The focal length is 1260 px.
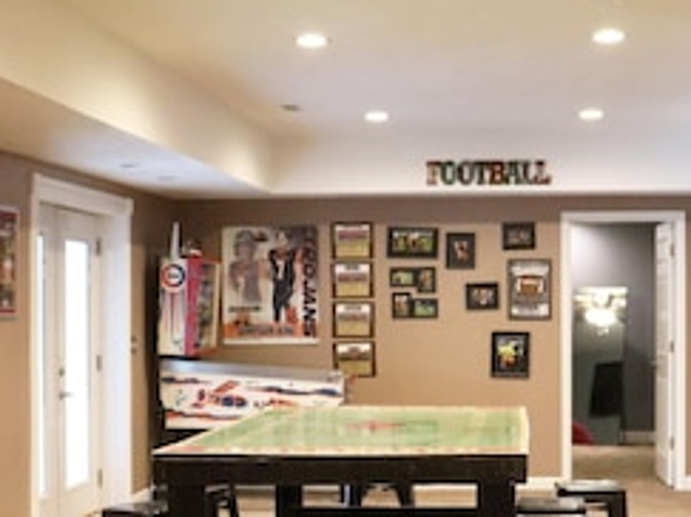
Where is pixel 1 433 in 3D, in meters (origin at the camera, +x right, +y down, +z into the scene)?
(-1.70, 0.87, 6.32)

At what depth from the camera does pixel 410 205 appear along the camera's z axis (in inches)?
363

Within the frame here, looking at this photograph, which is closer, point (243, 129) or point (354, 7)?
point (354, 7)

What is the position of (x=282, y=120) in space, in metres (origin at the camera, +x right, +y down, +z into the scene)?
(-0.39, -0.87, 8.13)

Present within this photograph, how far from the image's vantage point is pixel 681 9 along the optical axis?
5.05 meters

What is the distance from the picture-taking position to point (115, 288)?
26.8ft

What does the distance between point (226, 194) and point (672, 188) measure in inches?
124

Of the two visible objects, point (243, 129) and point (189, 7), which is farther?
point (243, 129)

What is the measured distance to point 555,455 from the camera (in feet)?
29.7

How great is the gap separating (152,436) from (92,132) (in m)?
3.37

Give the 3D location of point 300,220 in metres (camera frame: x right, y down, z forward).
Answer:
(-0.33, -0.27, 9.34)

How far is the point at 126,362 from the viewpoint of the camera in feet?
26.9

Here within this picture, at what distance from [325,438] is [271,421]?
2.62 ft

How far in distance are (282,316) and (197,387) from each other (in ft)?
3.61

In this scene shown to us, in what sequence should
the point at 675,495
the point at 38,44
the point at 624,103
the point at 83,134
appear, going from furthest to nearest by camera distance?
1. the point at 675,495
2. the point at 624,103
3. the point at 83,134
4. the point at 38,44

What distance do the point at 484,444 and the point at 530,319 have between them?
17.3 ft

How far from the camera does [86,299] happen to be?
26.0 ft

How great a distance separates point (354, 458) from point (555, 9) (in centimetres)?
226

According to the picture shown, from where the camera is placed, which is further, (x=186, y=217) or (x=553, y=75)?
(x=186, y=217)

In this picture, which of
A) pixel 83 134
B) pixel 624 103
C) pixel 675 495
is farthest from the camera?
pixel 675 495

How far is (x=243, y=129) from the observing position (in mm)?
8088

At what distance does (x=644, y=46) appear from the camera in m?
5.74

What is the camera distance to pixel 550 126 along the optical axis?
328 inches
